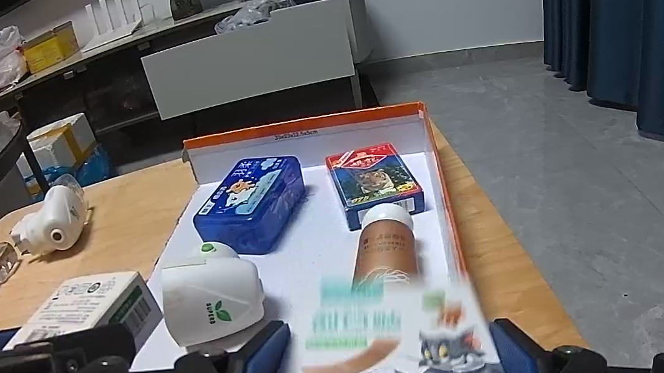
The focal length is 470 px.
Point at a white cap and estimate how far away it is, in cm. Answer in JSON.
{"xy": [389, 209], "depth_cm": 29.2}
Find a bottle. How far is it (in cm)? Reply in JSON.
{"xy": [385, 252], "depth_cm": 26.7}
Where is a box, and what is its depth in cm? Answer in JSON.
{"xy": [42, 52], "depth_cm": 126.0}
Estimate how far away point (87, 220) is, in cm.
41.5
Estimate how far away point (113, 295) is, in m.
0.157
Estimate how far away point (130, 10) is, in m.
1.393
